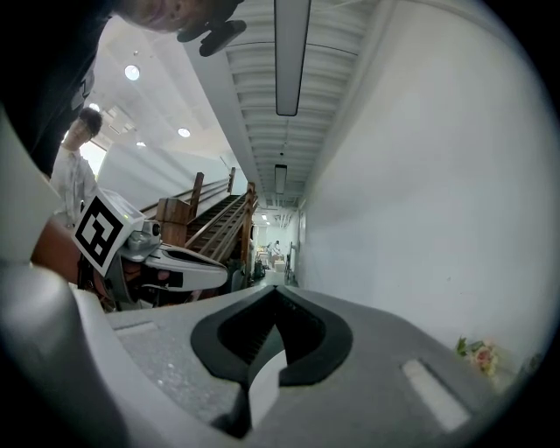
The distance from the camera to the ribbed white ceiling at <262, 105> comes out to 1.20 m.
The actual distance between point <173, 222> and the ribbed white ceiling at <262, 105> is close to 1.52 m.
Straight-line distance, point <252, 173> to point <265, 248>: 2.31 m.
The distance from the camera to point <276, 151> is 2.07 m.
Looking at point <173, 222> and point <265, 248>, the camera sits closer to point <173, 222>.
